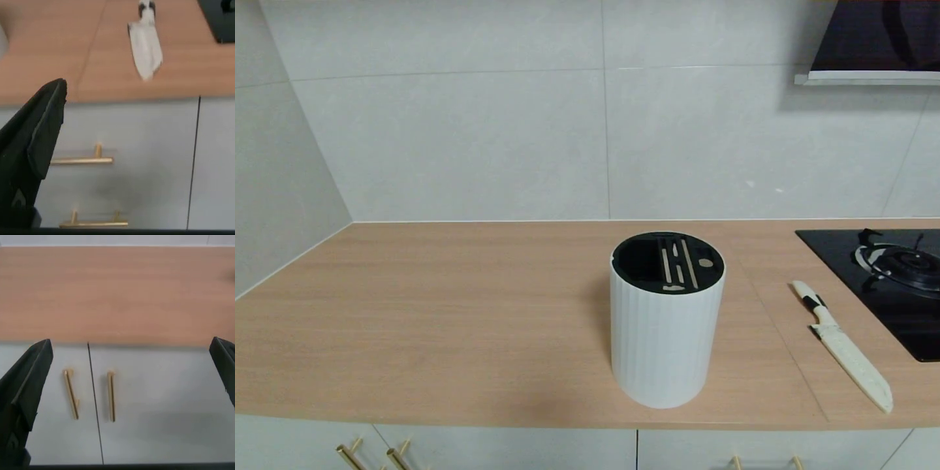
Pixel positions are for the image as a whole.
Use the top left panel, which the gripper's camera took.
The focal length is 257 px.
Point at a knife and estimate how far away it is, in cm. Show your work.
Position in the image: (145, 37)
Edge pixels: (130, 39), (158, 35)
Span in pixels = √((158 − 130)² + (39 − 35)²) = 28 px
True span ≈ 4.2 cm
Distance = focal length × true span ÷ span in pixels = 257 × 4.2 ÷ 28 = 38.6 cm
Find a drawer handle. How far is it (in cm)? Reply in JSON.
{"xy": [81, 161], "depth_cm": 42.4}
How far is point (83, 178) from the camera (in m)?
0.500
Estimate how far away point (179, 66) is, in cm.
35.0
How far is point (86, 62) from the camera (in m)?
0.360
